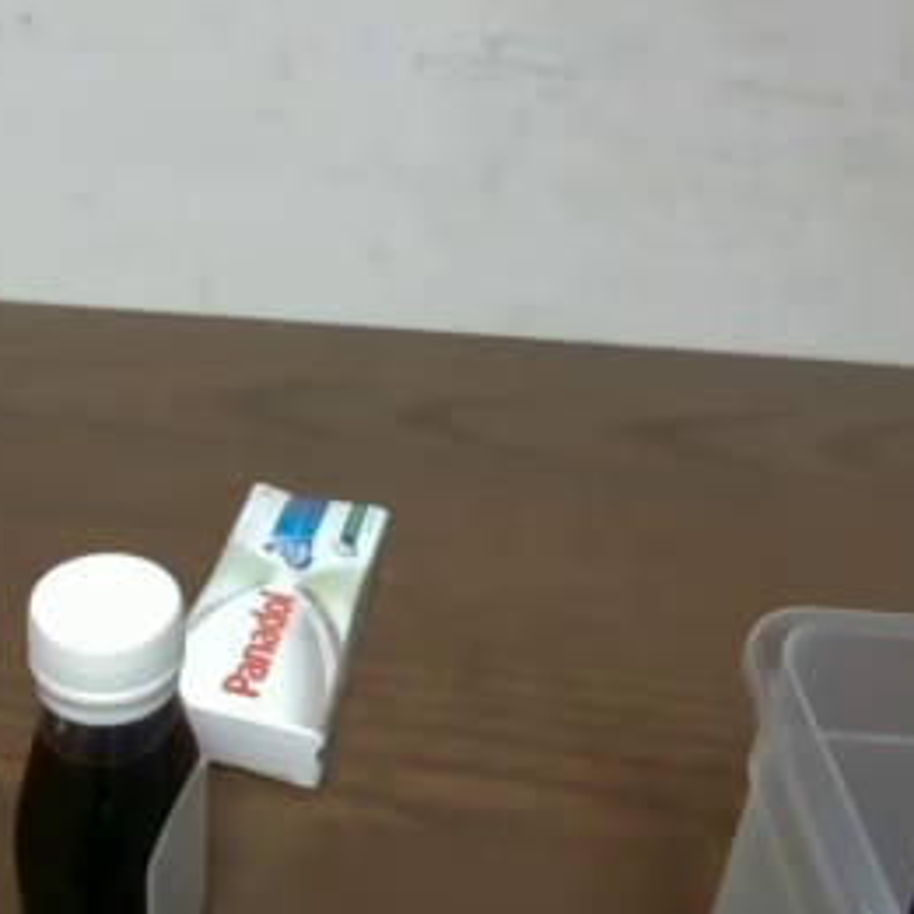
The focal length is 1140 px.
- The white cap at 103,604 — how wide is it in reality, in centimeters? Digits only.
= 2.9
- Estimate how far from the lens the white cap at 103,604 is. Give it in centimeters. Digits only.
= 21.8
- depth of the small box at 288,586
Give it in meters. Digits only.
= 0.367
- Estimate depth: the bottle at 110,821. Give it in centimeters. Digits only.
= 22.4
